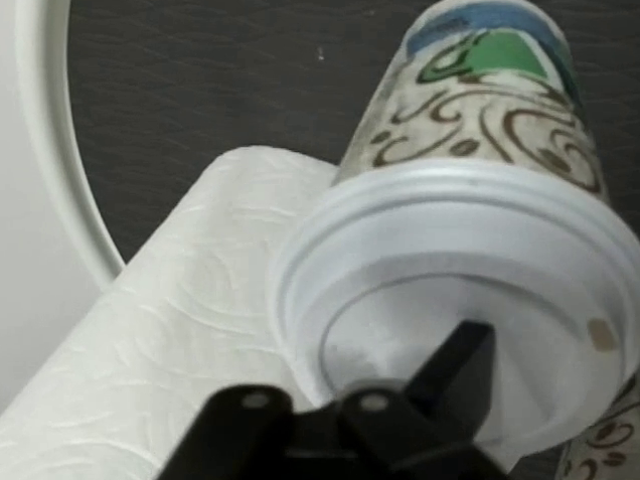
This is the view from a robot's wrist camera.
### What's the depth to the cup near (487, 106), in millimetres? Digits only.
155

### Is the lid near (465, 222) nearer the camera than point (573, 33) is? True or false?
true

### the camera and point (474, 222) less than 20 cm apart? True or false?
true

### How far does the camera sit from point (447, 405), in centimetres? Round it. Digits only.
12

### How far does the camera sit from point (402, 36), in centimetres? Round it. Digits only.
26

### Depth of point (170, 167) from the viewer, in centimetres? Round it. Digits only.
34

